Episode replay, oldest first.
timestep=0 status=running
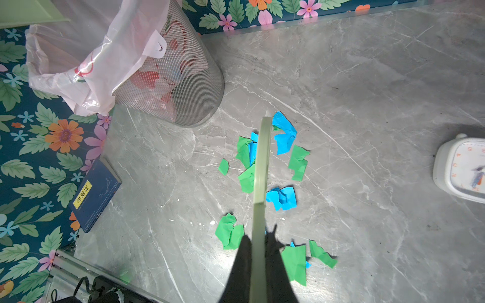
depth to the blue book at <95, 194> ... 55.2 centimeters
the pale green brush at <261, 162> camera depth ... 11.2 centimeters
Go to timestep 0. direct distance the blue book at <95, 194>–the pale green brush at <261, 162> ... 69.4 centimeters
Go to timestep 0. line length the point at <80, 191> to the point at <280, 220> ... 67.3 centimeters
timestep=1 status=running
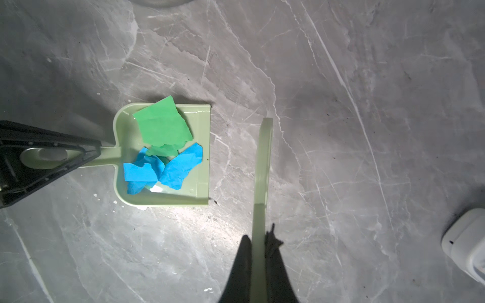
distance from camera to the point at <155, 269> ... 24.3 centimeters
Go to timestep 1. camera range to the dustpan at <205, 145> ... 23.8 centimeters
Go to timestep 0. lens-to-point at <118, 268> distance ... 48.1 centimeters
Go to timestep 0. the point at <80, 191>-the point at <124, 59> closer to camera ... the point at <124, 59>
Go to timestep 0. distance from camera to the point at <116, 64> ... 24.1 centimeters
